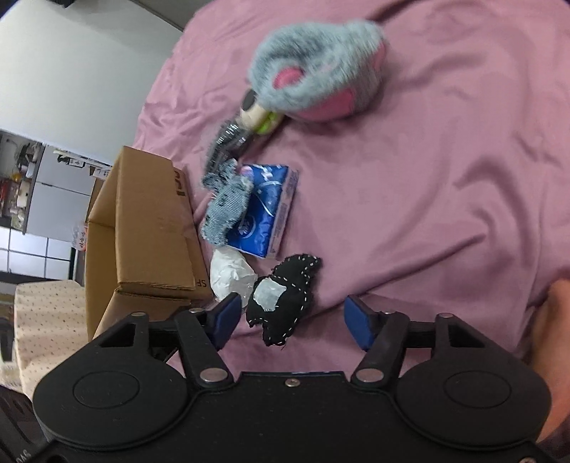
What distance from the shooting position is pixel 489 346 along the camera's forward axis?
6.0 cm

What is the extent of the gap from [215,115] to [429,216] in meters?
0.257

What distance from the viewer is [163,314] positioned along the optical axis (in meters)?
0.210

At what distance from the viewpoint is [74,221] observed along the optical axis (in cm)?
183.2

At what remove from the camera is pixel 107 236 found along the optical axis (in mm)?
322

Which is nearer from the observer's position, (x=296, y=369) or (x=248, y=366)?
(x=296, y=369)

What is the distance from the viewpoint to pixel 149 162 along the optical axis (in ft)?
0.879

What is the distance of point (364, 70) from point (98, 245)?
0.377 m

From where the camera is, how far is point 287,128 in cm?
21.0

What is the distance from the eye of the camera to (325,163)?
18.6cm

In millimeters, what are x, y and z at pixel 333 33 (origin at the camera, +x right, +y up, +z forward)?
(26, 127, 131)

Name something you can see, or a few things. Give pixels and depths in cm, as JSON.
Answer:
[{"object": "fluffy grey-and-pink plush", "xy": [317, 68], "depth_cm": 14.1}, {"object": "black stitched fabric toy", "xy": [285, 299], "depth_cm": 15.6}, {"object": "blue tissue pack", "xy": [269, 214], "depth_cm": 18.6}]

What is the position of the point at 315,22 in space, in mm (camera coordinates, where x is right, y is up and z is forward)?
(16, 142, 136)

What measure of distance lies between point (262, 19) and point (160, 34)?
134.4 cm

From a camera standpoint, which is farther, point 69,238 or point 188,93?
point 69,238

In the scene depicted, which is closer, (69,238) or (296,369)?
(296,369)

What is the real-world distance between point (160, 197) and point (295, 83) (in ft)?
0.602

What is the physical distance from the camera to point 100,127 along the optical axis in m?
1.015
